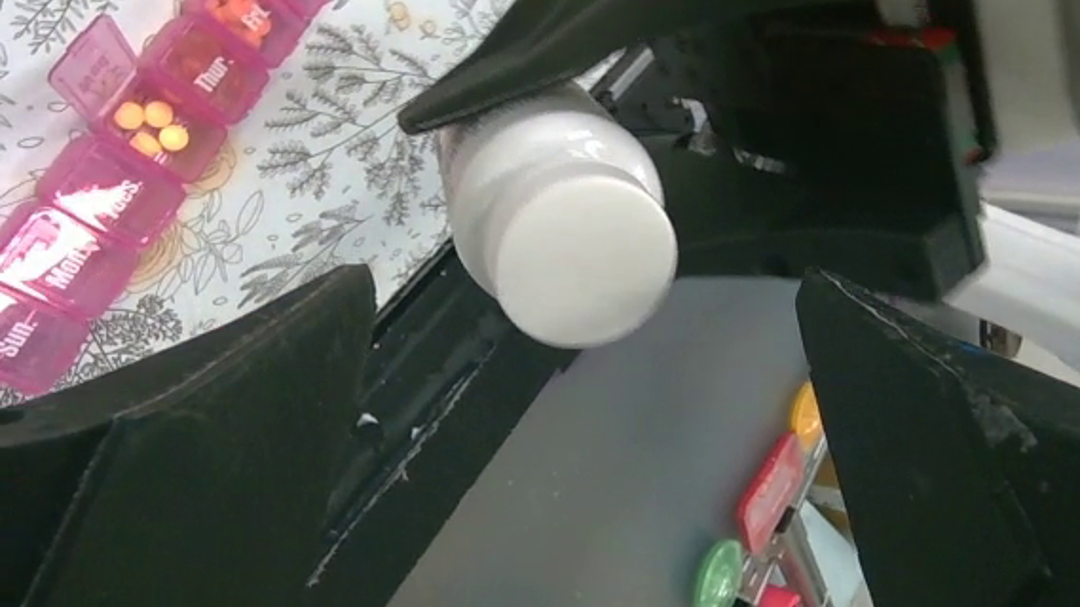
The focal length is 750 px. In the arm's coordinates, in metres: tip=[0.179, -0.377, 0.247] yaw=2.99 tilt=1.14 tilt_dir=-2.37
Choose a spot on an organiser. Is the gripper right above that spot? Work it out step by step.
Organiser: at (158, 109)
Going straight down, the gripper lands at: (571, 284)
Offset right in the picture ≈ 0.007 m, after correcting for the viewing angle (in raw pixels, the point is left of the landing spot)
Offset up in the picture ≈ 0.042 m
Picture right, in the arm's axes = (cos(yaw), sin(yaw)) = (cos(2.99), sin(2.99)) = (-0.989, 0.151)
Picture up, in the arm's axes = (-sin(yaw), cos(yaw)) = (-0.151, -0.989)
Move = offset right × picture right + offset up × picture up = 0.007 × (-0.989, 0.151) + 0.042 × (-0.151, -0.989) = (-0.013, -0.040) m
Goal = tip + move = (0.179, -0.377) + (-0.013, -0.040) = (0.166, -0.417) m
Distance to move = √((-0.013)² + (-0.040)²) = 0.042 m
Lined up (within 0.02 m)? 0.042 ≥ 0.02, so no
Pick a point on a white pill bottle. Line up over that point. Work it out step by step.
White pill bottle: at (562, 232)
Going straight down, the gripper lands at: (571, 284)
Offset right in the picture ≈ -0.004 m
Offset up in the picture ≈ 0.012 m
Picture right, in the arm's axes = (cos(yaw), sin(yaw)) = (cos(2.99), sin(2.99)) = (-0.989, 0.151)
Picture up, in the arm's axes = (-sin(yaw), cos(yaw)) = (-0.151, -0.989)
Move = offset right × picture right + offset up × picture up = -0.004 × (-0.989, 0.151) + 0.012 × (-0.151, -0.989) = (0.002, -0.012) m
Goal = tip + move = (0.179, -0.377) + (0.002, -0.012) = (0.181, -0.389) m
Distance to move = √(0.002² + (-0.012)²) = 0.012 m
Lined up before moving (within 0.02 m)? 0.012 < 0.02, so yes
